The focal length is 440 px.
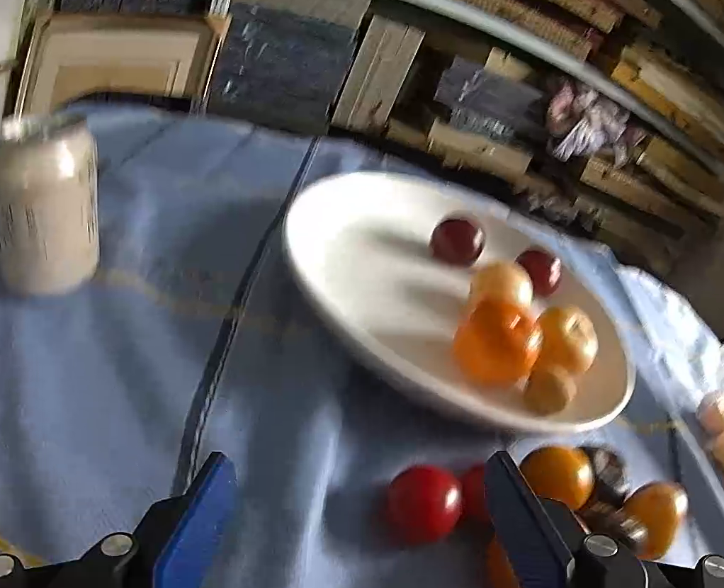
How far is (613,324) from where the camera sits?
11.75 inches

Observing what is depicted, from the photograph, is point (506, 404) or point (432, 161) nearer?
point (506, 404)

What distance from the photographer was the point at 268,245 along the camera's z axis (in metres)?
0.292

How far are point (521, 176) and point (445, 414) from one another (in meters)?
1.323

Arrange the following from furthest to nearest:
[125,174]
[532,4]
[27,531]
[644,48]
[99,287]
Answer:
[644,48] > [532,4] > [125,174] > [99,287] > [27,531]

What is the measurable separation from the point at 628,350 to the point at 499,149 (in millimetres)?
1162

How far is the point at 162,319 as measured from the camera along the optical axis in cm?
21.3

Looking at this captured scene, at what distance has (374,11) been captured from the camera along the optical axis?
1118mm

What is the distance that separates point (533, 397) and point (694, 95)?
1568 millimetres

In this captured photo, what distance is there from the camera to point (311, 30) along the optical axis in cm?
110.1

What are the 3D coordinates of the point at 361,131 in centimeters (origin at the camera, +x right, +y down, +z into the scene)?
(-0.1, -51.2, 130.4)

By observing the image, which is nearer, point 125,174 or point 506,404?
point 506,404

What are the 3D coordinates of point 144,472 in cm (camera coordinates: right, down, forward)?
(-8.7, 6.9, 14.8)

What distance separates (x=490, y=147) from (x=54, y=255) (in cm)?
132.2

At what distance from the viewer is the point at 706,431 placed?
0.290m

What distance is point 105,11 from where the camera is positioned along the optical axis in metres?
0.953

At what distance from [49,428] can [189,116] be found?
43.2 cm

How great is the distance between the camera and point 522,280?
263mm

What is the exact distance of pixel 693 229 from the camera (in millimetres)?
1307

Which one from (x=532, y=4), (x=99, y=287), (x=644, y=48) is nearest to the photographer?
(x=99, y=287)

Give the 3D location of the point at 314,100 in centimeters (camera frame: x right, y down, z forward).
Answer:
(-14.1, -59.3, 123.0)

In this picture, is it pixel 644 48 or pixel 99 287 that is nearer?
pixel 99 287

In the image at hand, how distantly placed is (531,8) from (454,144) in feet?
1.713
